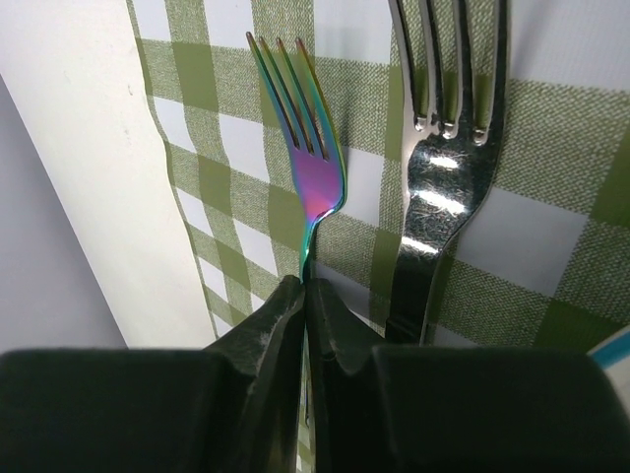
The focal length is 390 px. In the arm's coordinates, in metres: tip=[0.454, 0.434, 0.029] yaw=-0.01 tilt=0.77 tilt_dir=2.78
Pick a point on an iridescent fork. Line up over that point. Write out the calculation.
Iridescent fork: pixel (318, 168)
Spot straight below the gripper: (317, 273)
Error right in the picture ≈ 0.003 m
Error up in the picture ≈ 0.048 m
Picture right, in the arm's axes = (cos(yaw), sin(yaw)) = (cos(-0.01), sin(-0.01)) = (1.000, -0.010)
Picture up, in the arm's axes = (-sin(yaw), cos(yaw)) = (0.010, 1.000)
Move = error right × picture right + error up × picture up = 0.003 × (1.000, -0.010) + 0.048 × (0.010, 1.000) = (0.003, 0.048) m
Target = tip + move = (0.454, 0.434) + (0.003, 0.048) = (0.457, 0.482) m
Distance to move = √(0.003² + 0.048²) = 0.048 m
Lined up before the move (within 0.02 m)? 0.048 ≥ 0.02, so no
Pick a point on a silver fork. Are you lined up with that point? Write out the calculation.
Silver fork: pixel (449, 158)
Spot straight below the gripper: (317, 273)
Error right in the picture ≈ 0.042 m
Error up in the picture ≈ 0.063 m
Picture right, in the arm's axes = (cos(yaw), sin(yaw)) = (cos(-0.01), sin(-0.01)) = (1.000, -0.010)
Picture up, in the arm's axes = (-sin(yaw), cos(yaw)) = (0.010, 1.000)
Move = error right × picture right + error up × picture up = 0.042 × (1.000, -0.010) + 0.063 × (0.010, 1.000) = (0.043, 0.063) m
Target = tip + move = (0.454, 0.434) + (0.043, 0.063) = (0.497, 0.497) m
Distance to move = √(0.043² + 0.063²) = 0.076 m
Lined up (within 0.02 m)? 0.076 ≥ 0.02, so no
